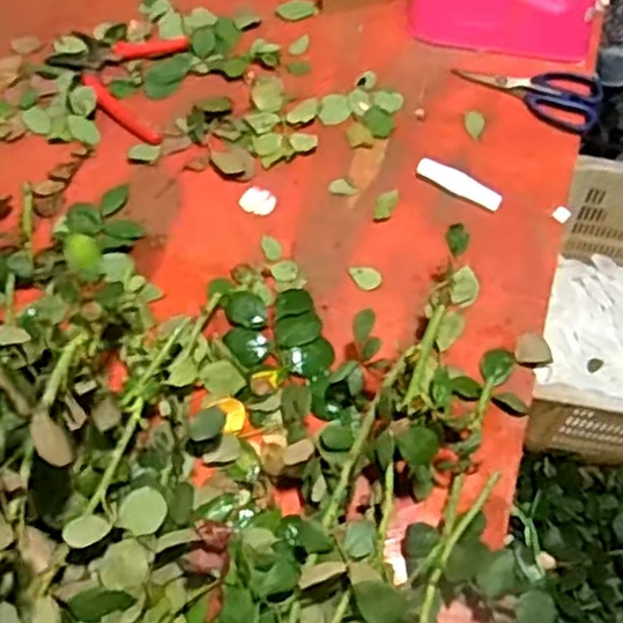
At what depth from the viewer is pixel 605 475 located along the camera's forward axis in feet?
4.81

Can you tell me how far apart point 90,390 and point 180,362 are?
0.271 ft

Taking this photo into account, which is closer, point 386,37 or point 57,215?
point 57,215

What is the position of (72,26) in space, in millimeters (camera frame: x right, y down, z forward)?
(-276, -330, 947)

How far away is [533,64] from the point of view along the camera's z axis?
916 millimetres

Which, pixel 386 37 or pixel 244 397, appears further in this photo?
pixel 386 37

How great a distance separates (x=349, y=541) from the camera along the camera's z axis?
596 mm

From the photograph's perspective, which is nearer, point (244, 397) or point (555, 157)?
point (244, 397)

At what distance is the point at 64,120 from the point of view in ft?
2.88

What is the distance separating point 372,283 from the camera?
0.77m

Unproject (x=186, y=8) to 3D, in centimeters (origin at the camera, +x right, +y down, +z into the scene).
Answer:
(-14.8, -35.9, 97.0)

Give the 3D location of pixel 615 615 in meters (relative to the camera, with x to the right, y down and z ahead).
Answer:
(0.512, 0.512, 1.315)

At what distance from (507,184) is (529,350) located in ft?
0.63

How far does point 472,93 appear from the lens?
90.0 centimetres

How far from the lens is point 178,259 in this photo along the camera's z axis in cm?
79.4

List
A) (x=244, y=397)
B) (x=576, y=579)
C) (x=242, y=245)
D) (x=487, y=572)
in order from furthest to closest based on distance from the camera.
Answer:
(x=576, y=579), (x=242, y=245), (x=244, y=397), (x=487, y=572)

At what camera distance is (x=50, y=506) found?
645mm

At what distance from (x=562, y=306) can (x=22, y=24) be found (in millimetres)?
1091

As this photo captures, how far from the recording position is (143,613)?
61.2 cm

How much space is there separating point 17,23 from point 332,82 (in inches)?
14.89

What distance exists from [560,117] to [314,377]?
41.1 centimetres

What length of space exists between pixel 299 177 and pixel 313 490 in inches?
13.78

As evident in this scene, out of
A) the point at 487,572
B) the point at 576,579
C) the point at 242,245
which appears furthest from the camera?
the point at 576,579
